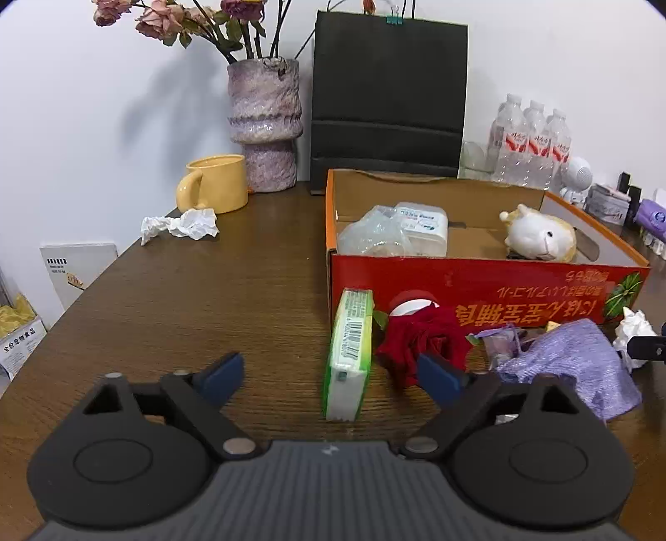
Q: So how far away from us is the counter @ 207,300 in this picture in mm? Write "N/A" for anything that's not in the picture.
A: 260
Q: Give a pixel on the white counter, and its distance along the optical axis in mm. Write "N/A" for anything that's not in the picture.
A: N/A
